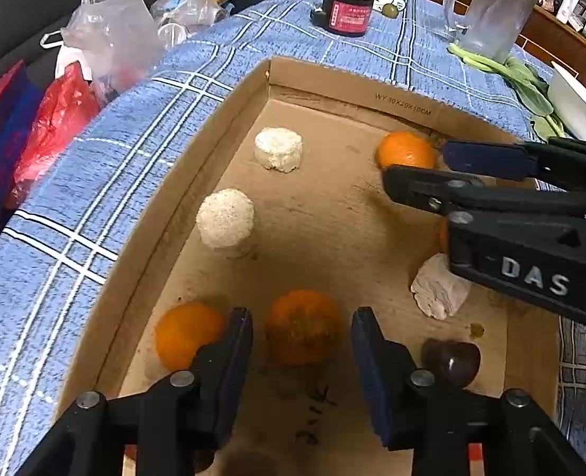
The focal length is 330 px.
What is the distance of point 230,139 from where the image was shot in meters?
0.192

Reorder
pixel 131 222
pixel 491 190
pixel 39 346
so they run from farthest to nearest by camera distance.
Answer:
pixel 131 222 > pixel 39 346 > pixel 491 190

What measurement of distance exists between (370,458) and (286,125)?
20.9 cm

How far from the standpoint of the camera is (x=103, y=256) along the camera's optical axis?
153 mm

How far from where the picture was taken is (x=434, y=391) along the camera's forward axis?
6.9cm

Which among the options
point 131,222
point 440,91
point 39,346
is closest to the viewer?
point 39,346

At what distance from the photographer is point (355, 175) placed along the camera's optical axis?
0.658 feet

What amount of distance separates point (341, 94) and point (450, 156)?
0.300ft

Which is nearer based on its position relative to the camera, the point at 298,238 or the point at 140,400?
the point at 140,400

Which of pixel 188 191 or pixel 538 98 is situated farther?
pixel 538 98

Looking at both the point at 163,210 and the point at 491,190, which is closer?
the point at 491,190

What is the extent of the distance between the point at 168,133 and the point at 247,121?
5.5 centimetres

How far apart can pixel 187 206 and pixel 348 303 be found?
0.314 feet

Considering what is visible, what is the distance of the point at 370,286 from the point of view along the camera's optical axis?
0.163 metres

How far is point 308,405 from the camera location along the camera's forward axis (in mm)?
130

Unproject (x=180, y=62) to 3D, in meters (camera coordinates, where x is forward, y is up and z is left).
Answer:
(0.241, 0.152, 0.099)

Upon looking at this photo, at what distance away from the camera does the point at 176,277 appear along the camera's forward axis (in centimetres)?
15.5

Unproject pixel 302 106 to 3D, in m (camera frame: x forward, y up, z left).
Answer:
(0.232, 0.100, -0.007)

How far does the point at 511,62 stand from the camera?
0.335 meters

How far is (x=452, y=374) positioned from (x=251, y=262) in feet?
0.370

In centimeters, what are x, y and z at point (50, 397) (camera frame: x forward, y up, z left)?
(11.2, -7.9, 12.0)

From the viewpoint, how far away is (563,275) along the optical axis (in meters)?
0.060

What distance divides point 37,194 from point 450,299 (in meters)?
0.249
